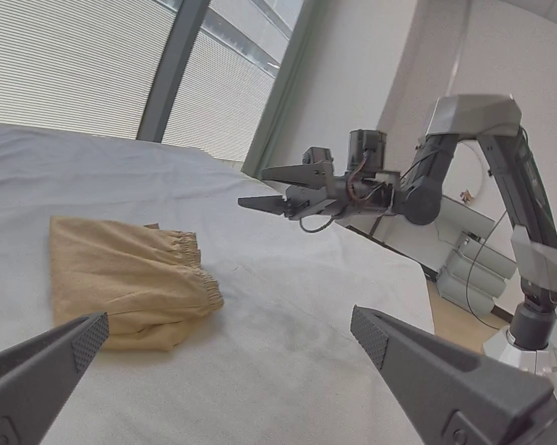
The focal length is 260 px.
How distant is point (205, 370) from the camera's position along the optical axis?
0.957 ft

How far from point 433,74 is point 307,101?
57.53 inches

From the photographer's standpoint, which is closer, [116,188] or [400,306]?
[116,188]

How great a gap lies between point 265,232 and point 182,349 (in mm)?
488

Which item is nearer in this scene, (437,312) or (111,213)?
(111,213)

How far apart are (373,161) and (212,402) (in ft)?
1.174

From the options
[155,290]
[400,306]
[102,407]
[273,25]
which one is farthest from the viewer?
[273,25]

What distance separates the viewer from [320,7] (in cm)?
178.9

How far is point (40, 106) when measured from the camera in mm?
756

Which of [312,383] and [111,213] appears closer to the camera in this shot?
[312,383]

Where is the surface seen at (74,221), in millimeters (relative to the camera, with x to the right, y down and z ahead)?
(-324, 8, 339)

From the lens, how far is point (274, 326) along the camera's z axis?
0.419m

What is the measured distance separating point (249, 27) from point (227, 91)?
0.496 metres

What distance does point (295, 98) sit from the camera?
205.6 centimetres

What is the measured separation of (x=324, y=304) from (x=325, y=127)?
1.784 meters

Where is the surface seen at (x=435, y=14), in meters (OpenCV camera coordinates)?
(1.813, -2.092, 2.083)

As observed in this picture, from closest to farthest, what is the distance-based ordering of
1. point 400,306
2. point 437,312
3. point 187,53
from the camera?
point 400,306 → point 187,53 → point 437,312

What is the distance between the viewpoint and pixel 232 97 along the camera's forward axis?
5.584 feet

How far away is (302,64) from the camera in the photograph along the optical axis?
1.940 m

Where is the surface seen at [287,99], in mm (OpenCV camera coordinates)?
(97, -1007, 2015)

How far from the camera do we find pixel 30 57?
1.993 ft

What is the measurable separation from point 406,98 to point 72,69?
9.133 feet

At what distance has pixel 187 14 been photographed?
1086mm
